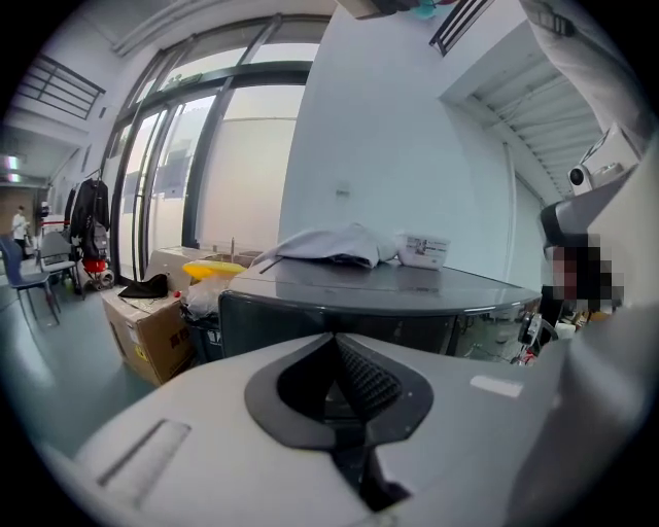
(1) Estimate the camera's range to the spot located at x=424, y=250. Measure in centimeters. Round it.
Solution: 39
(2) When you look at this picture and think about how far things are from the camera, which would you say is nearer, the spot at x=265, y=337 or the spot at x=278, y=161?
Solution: spot at x=265, y=337
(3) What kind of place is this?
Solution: It's an indoor workspace with a high ceiling, white walls and tall windows.
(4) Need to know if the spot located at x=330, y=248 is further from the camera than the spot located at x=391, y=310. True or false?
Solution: True.
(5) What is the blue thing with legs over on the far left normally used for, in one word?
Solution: Sitting
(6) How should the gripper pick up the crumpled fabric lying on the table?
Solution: Pinch a raised fold gently and lift it slowly so it doesn't drag other things along.
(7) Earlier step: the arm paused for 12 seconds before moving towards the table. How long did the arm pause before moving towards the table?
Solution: 12 seconds
